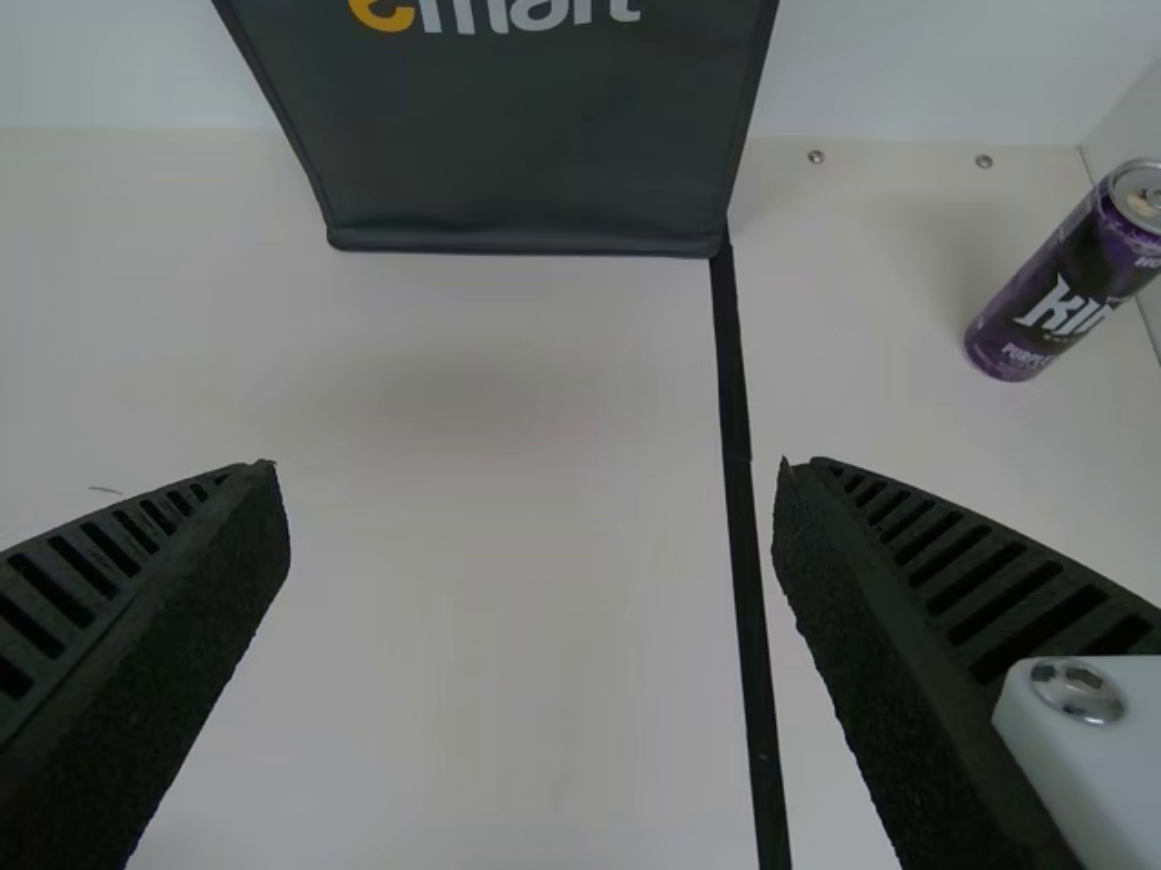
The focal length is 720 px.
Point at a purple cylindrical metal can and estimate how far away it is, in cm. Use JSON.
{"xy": [1102, 254], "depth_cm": 38.9}
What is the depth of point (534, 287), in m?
0.526
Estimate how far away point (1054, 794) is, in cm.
5.7
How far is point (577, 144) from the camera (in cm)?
45.3
